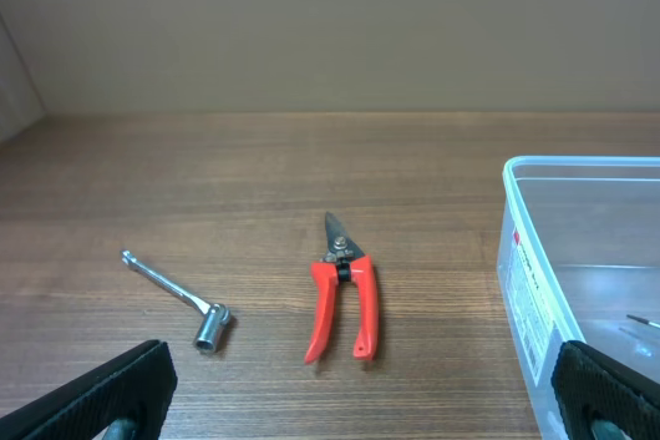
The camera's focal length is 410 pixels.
- Is the gripper lined up with the red pliers to within 2 inches?
Options: Yes | No
- No
- Is the gripper lined up with the printed label to within 1.7 inches?
Options: No | Yes
- No
- Which way should I jog the tool to line it up with the container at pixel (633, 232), left or right?
Options: right | left
- right
- From this vantage point, how far off is the red pliers?
Options: 13.3 inches | 24.0 inches
- 13.3 inches
